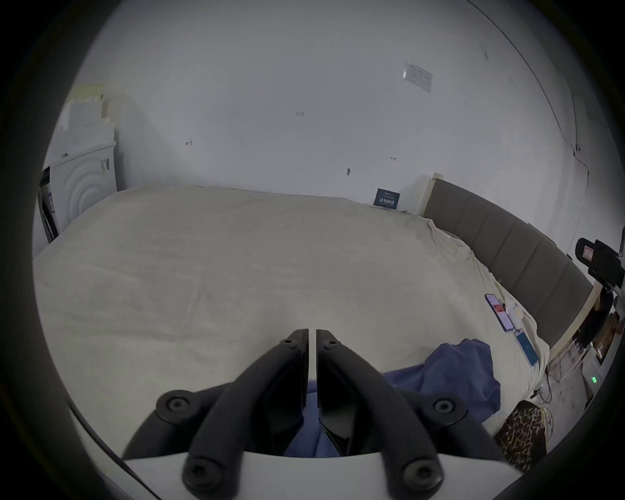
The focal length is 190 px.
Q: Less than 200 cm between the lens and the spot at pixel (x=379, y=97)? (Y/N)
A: Y.
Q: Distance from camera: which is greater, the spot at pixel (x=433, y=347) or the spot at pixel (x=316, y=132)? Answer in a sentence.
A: Comparing how far the spot at pixel (x=433, y=347) and the spot at pixel (x=316, y=132) are from the camera, the farther is the spot at pixel (x=316, y=132).
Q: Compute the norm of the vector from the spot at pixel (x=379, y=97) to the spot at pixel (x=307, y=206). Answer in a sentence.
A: The straight-line distance between the spot at pixel (x=379, y=97) and the spot at pixel (x=307, y=206) is 80.1 cm.
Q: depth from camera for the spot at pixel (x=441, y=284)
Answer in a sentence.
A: Along the camera's viewing axis, the spot at pixel (x=441, y=284) is 47.5 cm out.
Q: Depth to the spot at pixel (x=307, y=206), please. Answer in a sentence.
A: Relative to the camera, the spot at pixel (x=307, y=206) sits at a depth of 82.2 cm.
